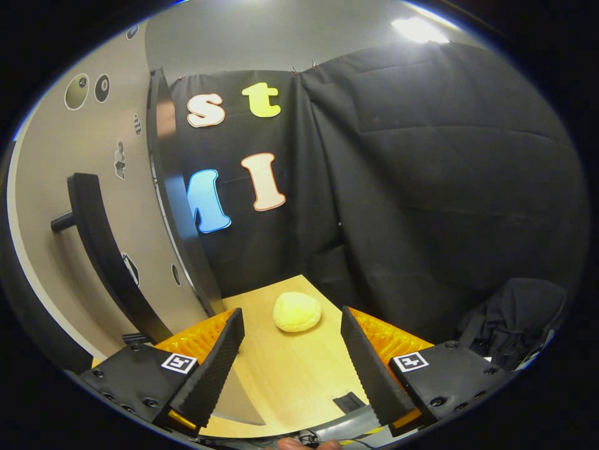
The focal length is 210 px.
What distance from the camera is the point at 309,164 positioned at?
100.7 centimetres

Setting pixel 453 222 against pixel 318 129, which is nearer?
pixel 453 222

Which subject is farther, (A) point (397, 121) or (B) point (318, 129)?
(B) point (318, 129)

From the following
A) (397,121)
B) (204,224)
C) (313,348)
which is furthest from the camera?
(204,224)

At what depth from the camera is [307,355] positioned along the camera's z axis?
47.3 centimetres

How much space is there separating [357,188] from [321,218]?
0.884 feet

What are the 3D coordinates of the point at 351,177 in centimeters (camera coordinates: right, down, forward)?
(24.0, -24.5, 87.0)

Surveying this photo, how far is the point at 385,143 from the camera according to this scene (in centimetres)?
69.8

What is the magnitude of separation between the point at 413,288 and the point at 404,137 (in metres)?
0.720

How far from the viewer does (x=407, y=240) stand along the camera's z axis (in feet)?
2.431

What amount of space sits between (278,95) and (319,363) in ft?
4.690

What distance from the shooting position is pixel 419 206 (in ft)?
2.185

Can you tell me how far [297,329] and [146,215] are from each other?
0.561 metres

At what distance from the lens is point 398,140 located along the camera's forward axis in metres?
0.655

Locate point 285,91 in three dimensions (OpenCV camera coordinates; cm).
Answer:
(-7.4, -92.0, 95.2)

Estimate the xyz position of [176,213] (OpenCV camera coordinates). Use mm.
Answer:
(-267, -30, 375)

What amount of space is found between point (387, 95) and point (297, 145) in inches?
21.96

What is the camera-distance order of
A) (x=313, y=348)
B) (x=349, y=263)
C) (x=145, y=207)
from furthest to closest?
(x=349, y=263)
(x=313, y=348)
(x=145, y=207)

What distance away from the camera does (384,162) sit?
28.62 inches

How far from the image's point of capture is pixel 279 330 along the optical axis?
1.945 ft

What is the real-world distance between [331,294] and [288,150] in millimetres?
937

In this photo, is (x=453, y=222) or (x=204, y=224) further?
(x=204, y=224)

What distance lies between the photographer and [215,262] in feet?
2.736
